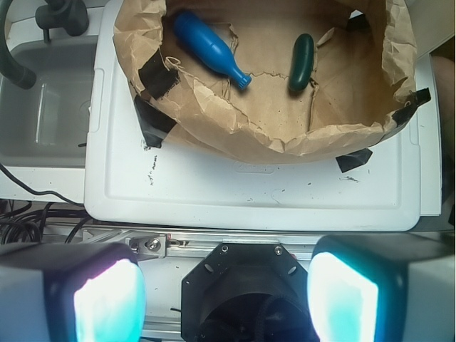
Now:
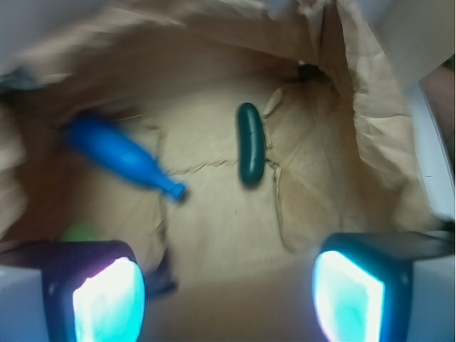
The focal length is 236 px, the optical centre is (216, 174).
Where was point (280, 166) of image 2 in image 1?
[318, 85]
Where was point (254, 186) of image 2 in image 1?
[296, 96]
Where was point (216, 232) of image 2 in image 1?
[262, 121]
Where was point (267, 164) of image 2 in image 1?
[310, 82]
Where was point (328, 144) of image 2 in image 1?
[355, 80]
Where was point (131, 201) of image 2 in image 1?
[206, 84]
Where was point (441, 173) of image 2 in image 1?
[431, 126]
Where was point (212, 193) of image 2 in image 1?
[265, 93]
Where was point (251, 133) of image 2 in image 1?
[305, 55]
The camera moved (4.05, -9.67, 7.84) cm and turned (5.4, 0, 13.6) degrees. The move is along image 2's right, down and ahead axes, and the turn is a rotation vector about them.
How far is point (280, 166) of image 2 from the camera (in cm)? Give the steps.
In image 1: (318, 85)
Lens distortion: small
With the camera's turn undone = (318, 85) rotated by (-5.4, 0, -13.6) degrees = (294, 89)
Shift in y = 89 − 166 = -77 px
Pixels from centre = 89 − 174 = -85 px
Depth = (focal length × move down − pixels from centre × move ahead) ÷ shift = (236 × (-9.67) − (-85) × 7.84) ÷ (-77) = (-2282.12 − (-666.4)) ÷ (-77) = -1615.72 ÷ (-77) = 21.0 cm
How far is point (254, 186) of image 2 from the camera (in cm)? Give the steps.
In image 1: (296, 96)
Lens distortion: small
With the camera's turn undone = (296, 96) rotated by (-5.4, 0, -13.6) degrees = (276, 104)
Shift in y = 104 − 186 = -82 px
Pixels from centre = 104 − 174 = -70 px
Depth = (focal length × move down − pixels from centre × move ahead) ÷ shift = (236 × (-9.67) − (-70) × 7.84) ÷ (-82) = (-2282.12 − (-548.8)) ÷ (-82) = -1733.32 ÷ (-82) = 21.1 cm
